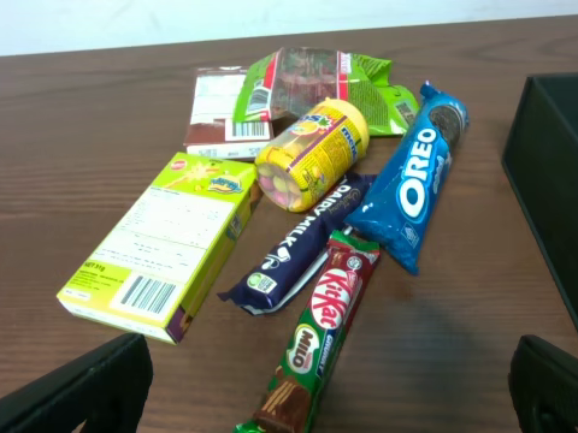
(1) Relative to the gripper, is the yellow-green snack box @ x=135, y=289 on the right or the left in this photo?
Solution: left
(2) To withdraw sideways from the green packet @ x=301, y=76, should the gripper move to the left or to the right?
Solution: right
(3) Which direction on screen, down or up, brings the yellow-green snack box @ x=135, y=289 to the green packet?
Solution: up
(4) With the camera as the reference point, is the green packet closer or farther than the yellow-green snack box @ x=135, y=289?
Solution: farther
